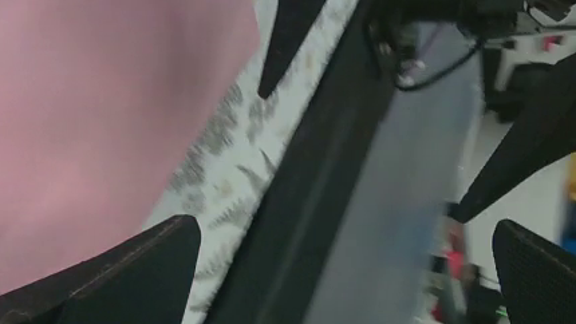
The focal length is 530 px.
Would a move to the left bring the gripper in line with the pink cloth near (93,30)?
Yep.
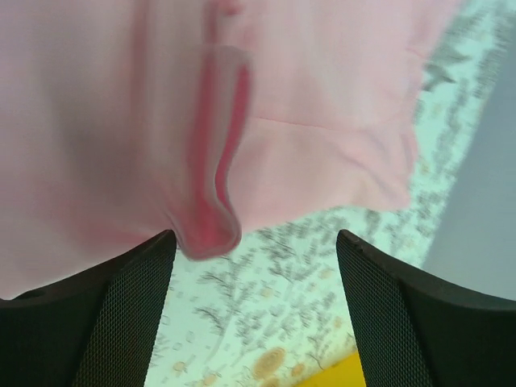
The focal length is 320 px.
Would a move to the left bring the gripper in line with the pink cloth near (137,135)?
Yep.
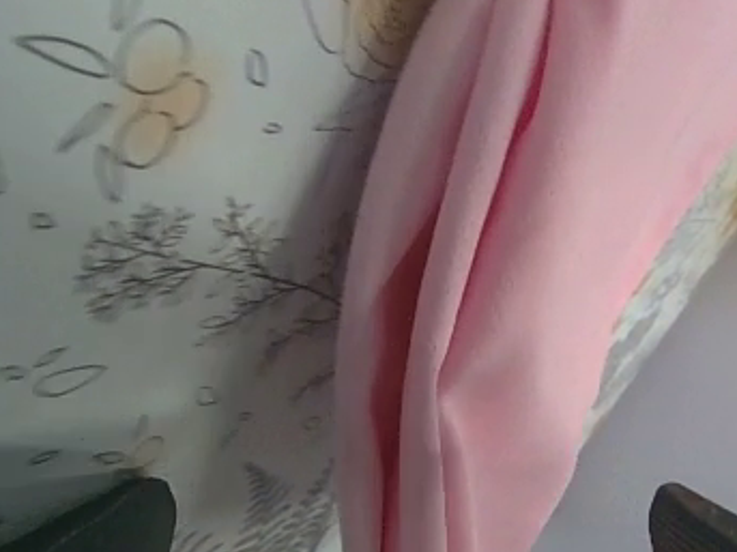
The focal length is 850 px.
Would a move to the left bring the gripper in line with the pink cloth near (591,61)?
Nope.
